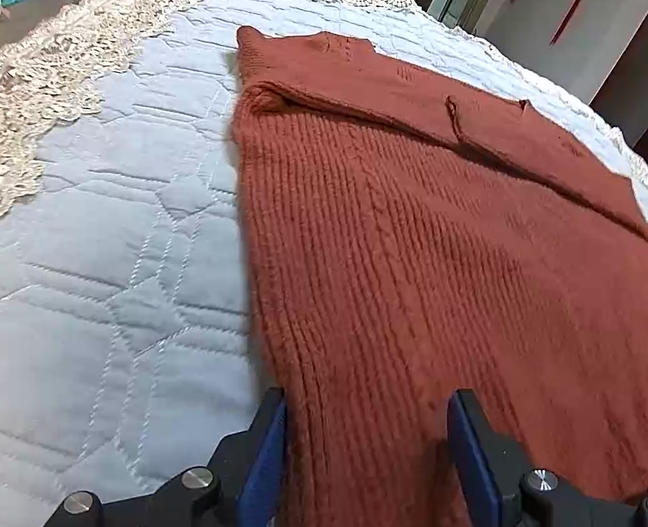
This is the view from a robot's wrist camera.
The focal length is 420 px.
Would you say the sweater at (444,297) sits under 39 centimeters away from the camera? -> Yep.
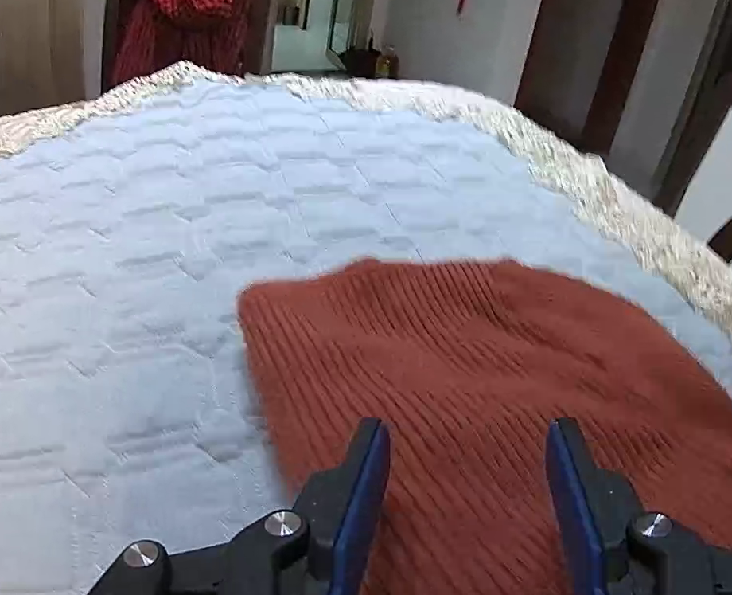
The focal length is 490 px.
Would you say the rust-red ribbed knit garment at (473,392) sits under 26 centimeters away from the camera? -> Yep.
